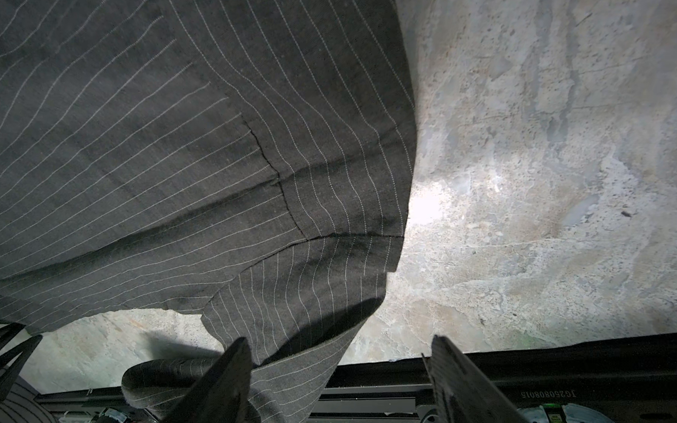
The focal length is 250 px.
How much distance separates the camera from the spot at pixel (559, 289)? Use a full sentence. Looking through the camera, the spot at pixel (559, 289) is about 0.157 metres away.
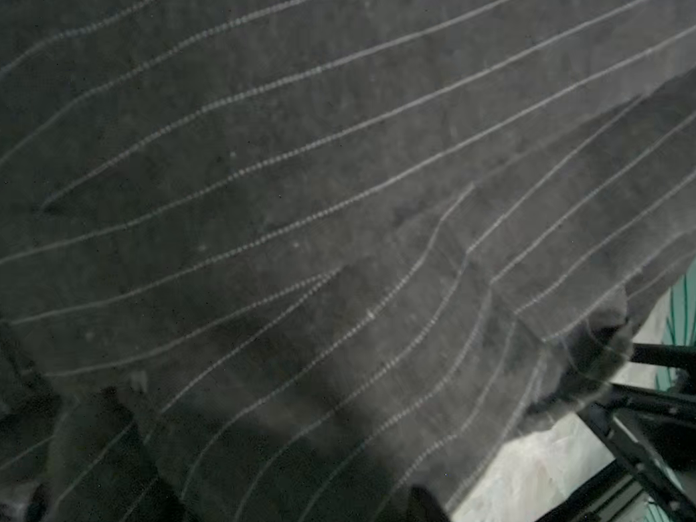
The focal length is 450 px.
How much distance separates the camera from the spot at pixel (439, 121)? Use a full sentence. Looking through the camera, the spot at pixel (439, 121) is about 0.092 metres away.
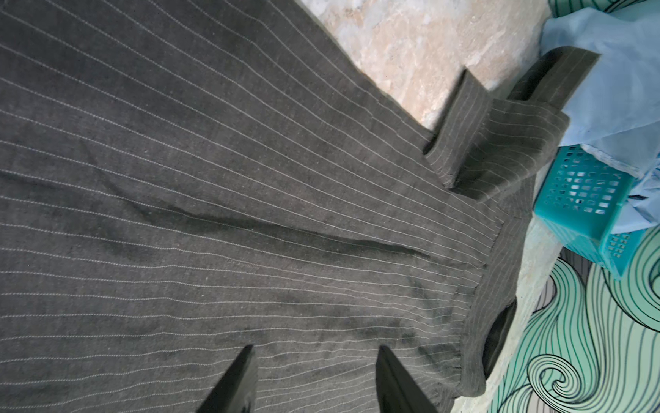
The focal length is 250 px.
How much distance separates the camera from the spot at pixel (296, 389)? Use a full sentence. Looking through the camera, the spot at pixel (296, 389) is about 0.254 metres away.
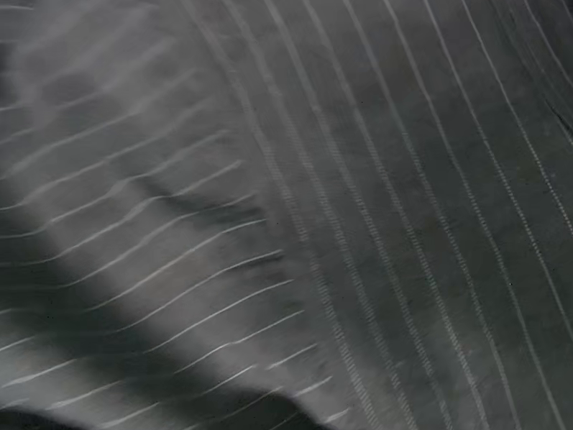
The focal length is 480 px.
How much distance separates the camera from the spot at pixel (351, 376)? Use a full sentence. Looking through the camera, the spot at pixel (351, 376) is about 0.165 metres away.
